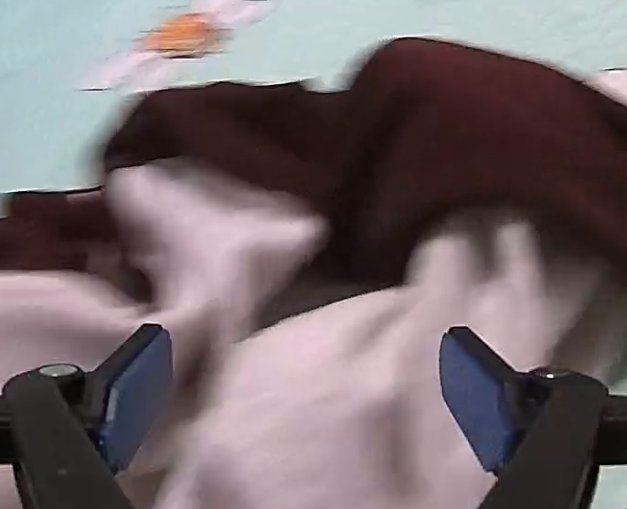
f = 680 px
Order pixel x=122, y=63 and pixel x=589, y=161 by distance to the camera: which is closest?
Pixel x=589, y=161

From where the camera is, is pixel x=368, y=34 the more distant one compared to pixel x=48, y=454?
Yes

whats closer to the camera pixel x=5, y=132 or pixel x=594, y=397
Pixel x=594, y=397

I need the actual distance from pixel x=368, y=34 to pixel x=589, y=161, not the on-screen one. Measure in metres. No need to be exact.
Around 0.35 meters

